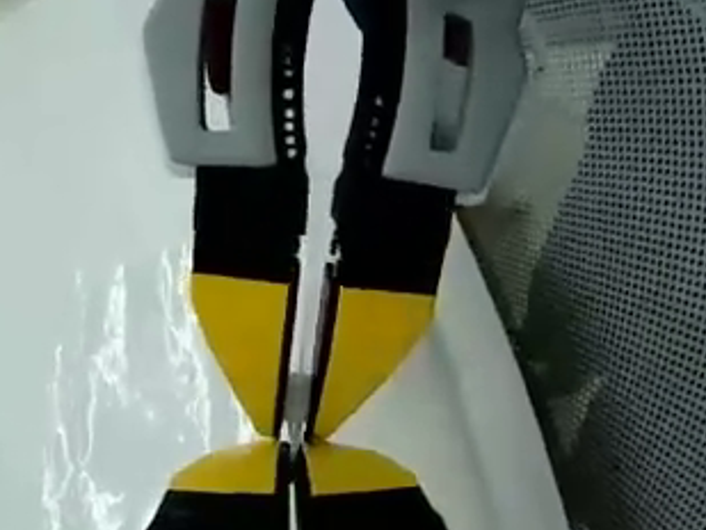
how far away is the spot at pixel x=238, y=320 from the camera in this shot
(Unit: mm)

The spot at pixel x=238, y=320 sits about 104 mm away.

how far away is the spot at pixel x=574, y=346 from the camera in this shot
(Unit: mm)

The spot at pixel x=574, y=346 sits about 230 mm away.

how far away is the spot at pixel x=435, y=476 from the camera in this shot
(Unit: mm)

The spot at pixel x=435, y=476 sits about 199 mm away.

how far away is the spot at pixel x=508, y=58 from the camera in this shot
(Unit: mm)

The spot at pixel x=508, y=58 sits about 84 mm away.

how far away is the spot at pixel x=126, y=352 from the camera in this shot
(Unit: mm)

The spot at pixel x=126, y=352 sits about 246 mm away.

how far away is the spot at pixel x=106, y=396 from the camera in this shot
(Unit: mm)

The spot at pixel x=106, y=396 sits about 235 mm away.

